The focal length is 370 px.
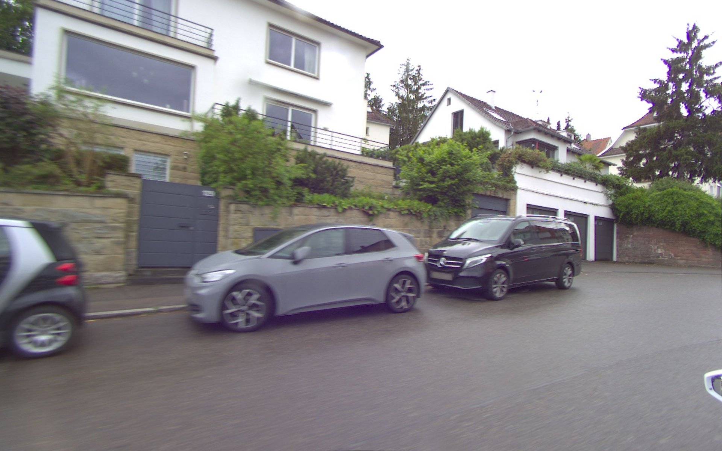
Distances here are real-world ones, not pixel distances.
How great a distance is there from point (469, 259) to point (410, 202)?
16.3 ft

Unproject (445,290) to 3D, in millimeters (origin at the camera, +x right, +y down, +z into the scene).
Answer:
(1942, 1422, 8786)

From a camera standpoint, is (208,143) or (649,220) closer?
(208,143)

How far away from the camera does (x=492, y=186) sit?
14.2 metres

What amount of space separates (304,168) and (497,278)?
6.17m

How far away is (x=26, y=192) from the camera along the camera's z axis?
7.19 meters

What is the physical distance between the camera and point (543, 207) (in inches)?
695

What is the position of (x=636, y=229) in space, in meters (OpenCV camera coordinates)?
(15.26, 0.07, 20.71)

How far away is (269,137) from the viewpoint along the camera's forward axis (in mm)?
10039

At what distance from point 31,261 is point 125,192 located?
465 cm

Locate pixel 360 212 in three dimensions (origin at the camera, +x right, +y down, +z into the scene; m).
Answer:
(-0.12, -0.47, 11.62)

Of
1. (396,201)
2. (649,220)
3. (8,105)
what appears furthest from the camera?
(649,220)

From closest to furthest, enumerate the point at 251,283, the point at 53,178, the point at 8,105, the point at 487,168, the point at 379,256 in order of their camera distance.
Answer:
the point at 251,283 < the point at 379,256 < the point at 53,178 < the point at 8,105 < the point at 487,168

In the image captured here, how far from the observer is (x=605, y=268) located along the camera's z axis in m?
14.9

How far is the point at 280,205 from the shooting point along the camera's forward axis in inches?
397

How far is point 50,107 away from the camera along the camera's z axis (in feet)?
24.5

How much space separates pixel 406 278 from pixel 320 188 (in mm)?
5795

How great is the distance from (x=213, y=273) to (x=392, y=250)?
302cm

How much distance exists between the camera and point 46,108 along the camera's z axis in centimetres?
762

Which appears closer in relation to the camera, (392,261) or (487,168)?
(392,261)

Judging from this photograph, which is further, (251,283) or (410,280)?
(410,280)

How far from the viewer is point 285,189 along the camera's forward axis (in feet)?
34.5

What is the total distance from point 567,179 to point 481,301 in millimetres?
14588
